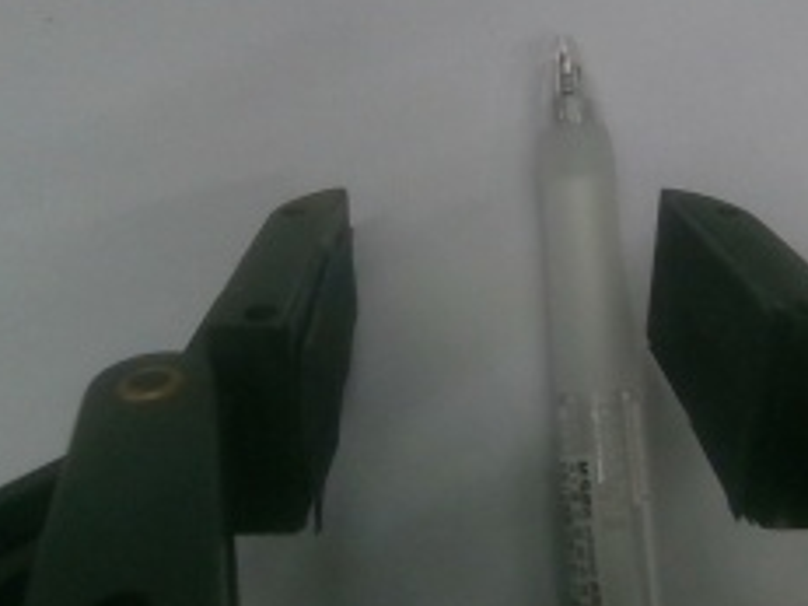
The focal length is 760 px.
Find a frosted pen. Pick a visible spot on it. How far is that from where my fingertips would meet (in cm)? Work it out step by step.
Where the fingertips would meet: pixel (495, 254), depth: about 11.4 cm
Frosted pen: pixel (592, 327), depth: about 10.6 cm
Forward = object depth - fingertip depth = 10.6 - 11.4 = -0.8 cm
Right of the fingertips: about 1.3 cm
Down from the fingertips: about 1.0 cm
Total distance = sqrt(forward^2 + right^2 + down^2) = sqrt((-0.8)^2 + 1.3^2 + 1.0^2) = 1.8 cm
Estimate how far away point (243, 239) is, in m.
0.113
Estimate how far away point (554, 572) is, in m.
0.102
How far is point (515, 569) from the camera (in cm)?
10.2
